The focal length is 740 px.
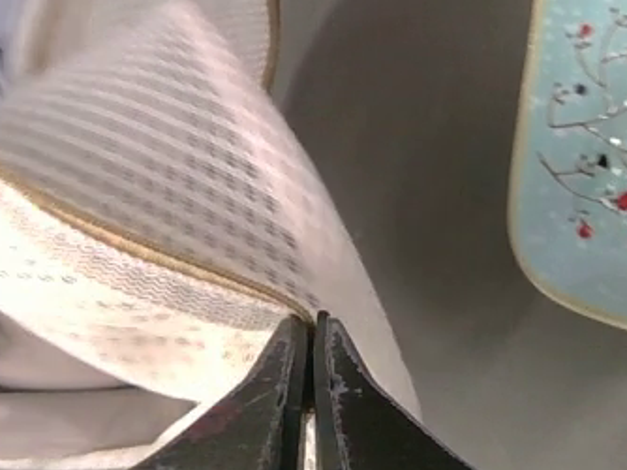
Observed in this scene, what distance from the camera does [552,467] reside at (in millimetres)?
262

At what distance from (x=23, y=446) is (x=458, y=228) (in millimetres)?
175

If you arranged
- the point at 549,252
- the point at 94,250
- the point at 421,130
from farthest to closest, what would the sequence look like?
the point at 421,130 > the point at 549,252 > the point at 94,250

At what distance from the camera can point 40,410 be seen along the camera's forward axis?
0.680 feet

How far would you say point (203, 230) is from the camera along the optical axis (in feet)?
0.513

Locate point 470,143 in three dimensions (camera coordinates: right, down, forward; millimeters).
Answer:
(62, -36, 290)

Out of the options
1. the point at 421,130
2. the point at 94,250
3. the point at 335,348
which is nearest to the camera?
the point at 335,348

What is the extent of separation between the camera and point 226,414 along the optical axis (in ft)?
0.306

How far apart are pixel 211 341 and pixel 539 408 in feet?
0.503

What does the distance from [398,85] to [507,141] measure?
0.061 m

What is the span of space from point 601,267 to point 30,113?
175 mm

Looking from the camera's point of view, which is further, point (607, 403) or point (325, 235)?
point (607, 403)

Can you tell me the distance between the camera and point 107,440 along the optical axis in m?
0.212

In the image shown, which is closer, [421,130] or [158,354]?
[158,354]

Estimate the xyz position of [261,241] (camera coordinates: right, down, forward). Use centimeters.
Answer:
(-1.1, 0.1, 15.7)

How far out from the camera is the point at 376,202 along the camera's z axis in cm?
32.5

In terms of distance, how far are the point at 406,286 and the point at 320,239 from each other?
0.157 m

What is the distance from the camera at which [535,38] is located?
0.239 metres

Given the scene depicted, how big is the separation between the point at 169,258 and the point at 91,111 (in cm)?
4.3

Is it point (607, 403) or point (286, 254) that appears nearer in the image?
point (286, 254)

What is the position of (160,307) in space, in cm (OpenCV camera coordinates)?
(-3.3, 1.6, 15.9)

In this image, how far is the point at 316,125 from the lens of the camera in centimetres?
35.4

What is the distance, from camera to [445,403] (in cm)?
29.6
